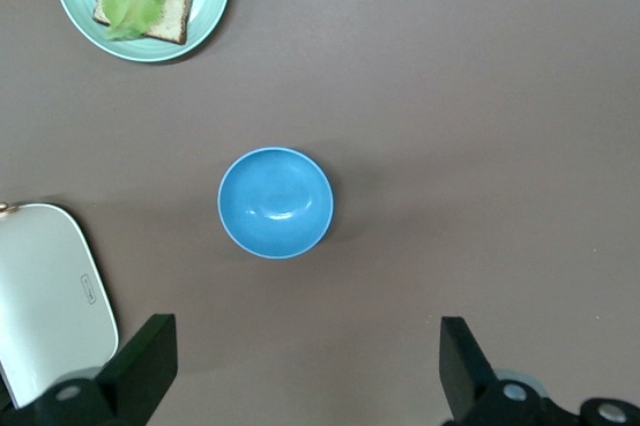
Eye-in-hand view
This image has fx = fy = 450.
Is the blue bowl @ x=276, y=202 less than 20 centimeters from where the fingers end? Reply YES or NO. NO
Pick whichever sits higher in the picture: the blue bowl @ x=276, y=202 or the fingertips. the blue bowl @ x=276, y=202
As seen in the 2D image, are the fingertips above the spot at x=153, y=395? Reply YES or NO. YES
